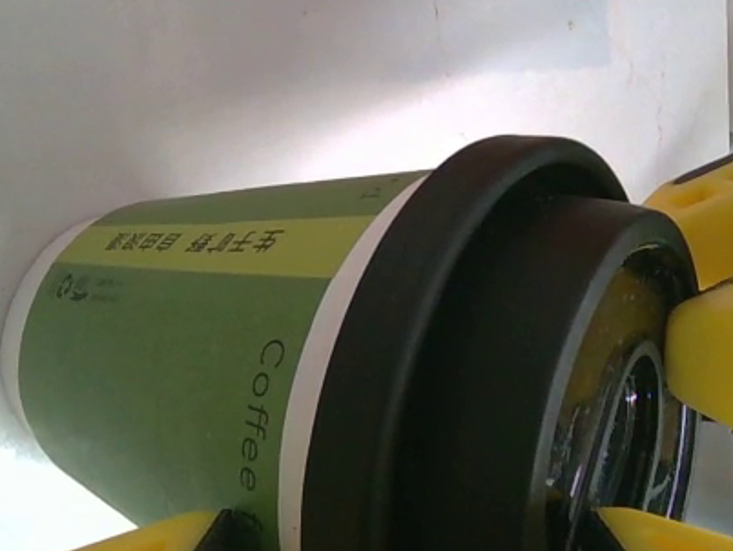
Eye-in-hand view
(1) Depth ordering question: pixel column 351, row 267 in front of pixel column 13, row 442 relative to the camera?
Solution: yep
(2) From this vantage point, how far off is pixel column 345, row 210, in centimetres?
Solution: 9.6 centimetres
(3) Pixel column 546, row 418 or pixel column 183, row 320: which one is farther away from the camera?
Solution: pixel column 183, row 320
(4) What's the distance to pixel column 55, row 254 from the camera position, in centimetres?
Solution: 14.8 centimetres
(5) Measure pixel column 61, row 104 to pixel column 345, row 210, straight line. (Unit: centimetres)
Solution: 9.1 centimetres
